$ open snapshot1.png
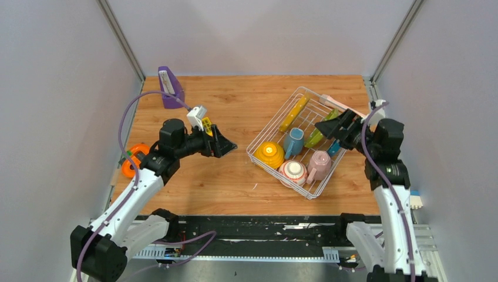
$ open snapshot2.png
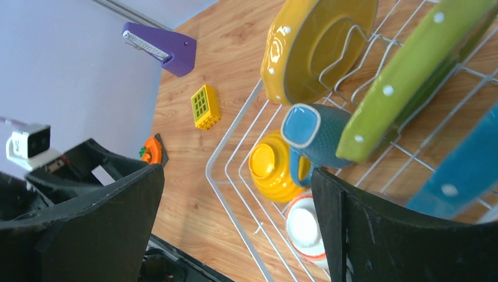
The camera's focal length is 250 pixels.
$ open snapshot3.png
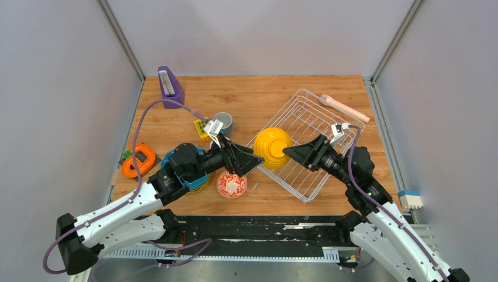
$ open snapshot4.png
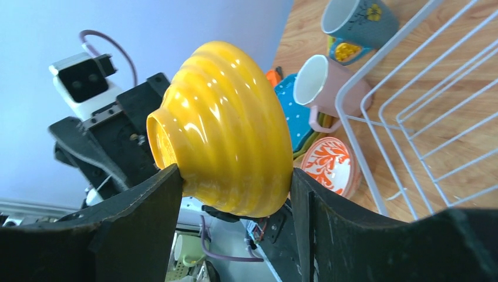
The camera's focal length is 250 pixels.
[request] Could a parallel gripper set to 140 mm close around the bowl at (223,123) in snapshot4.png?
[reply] yes
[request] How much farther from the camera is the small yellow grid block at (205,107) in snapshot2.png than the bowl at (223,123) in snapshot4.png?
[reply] 494 mm
